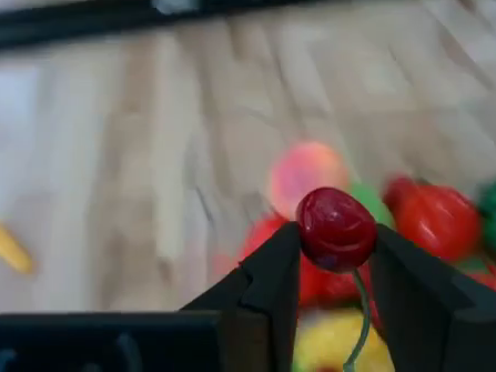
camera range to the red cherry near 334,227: 9.7 centimeters
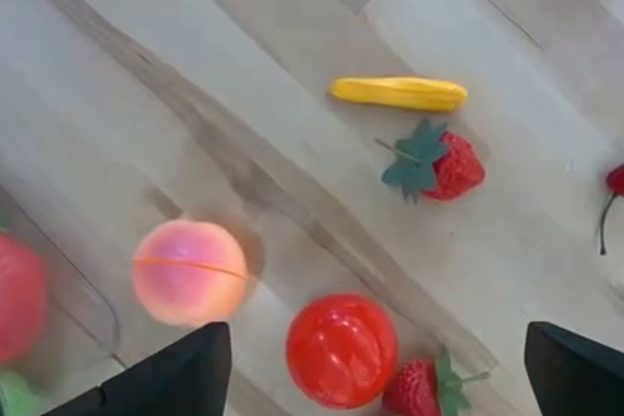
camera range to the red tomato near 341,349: 22.5 centimeters
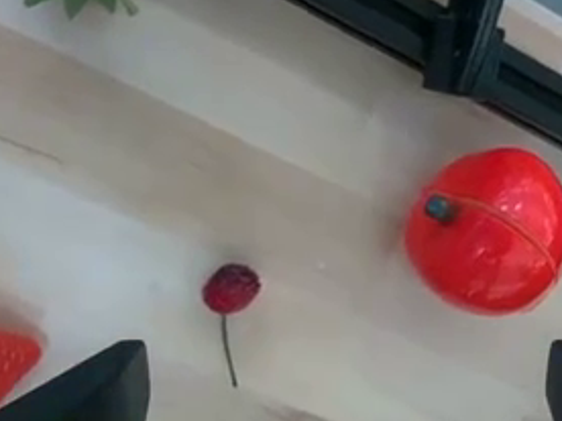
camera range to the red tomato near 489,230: 21.9 centimeters
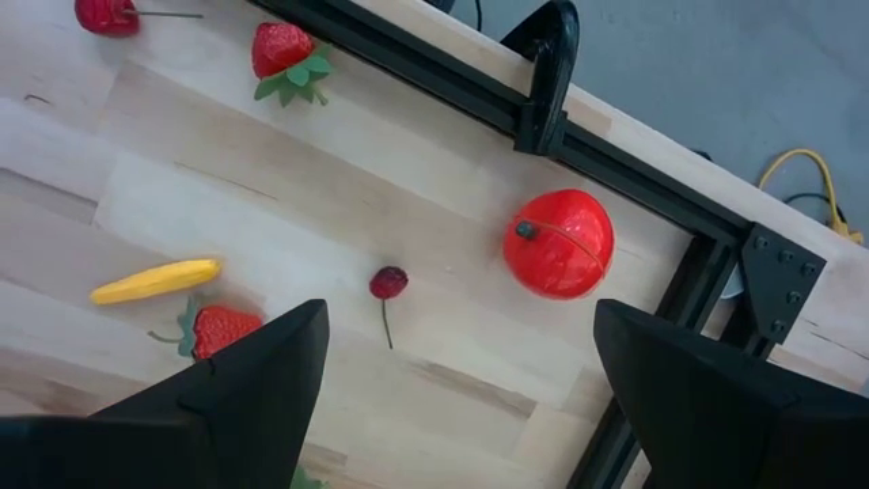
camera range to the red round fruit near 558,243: 22.1 centimeters
